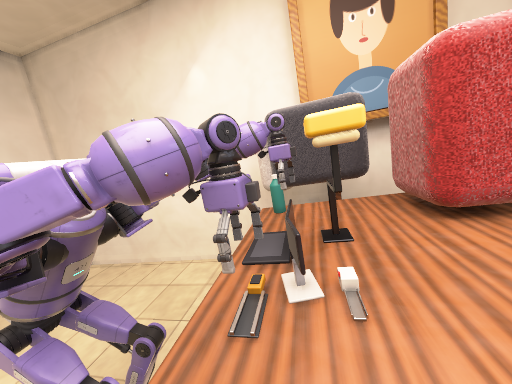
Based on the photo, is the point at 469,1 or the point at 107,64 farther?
the point at 107,64

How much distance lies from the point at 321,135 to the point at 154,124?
1.340ft

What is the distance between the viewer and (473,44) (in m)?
0.604

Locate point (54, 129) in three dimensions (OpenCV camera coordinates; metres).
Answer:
(-2.562, -0.795, 2.518)

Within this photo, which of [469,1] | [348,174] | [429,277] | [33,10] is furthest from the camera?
[33,10]

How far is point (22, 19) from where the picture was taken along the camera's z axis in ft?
6.258

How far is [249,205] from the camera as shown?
0.442 metres

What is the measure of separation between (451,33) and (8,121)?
378.2cm

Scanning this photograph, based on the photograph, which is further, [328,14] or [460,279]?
[328,14]

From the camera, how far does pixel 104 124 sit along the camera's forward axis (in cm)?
234.3

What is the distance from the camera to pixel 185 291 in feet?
6.079

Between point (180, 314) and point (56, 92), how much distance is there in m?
2.951

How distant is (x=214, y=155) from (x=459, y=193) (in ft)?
2.839

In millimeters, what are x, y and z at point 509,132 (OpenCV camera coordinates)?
(804, -189, 629)

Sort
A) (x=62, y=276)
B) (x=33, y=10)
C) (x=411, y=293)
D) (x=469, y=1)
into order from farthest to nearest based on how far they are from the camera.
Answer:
(x=33, y=10) > (x=469, y=1) > (x=62, y=276) > (x=411, y=293)

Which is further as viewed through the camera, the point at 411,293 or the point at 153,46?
the point at 153,46

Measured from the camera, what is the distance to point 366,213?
0.979 m

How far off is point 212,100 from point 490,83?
1.913m

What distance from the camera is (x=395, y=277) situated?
51.2 cm

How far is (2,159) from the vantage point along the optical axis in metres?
2.151

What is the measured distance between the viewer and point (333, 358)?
1.132 feet

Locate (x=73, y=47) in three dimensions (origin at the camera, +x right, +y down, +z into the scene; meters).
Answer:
(-2.049, -1.623, 2.224)

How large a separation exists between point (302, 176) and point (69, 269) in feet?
3.951
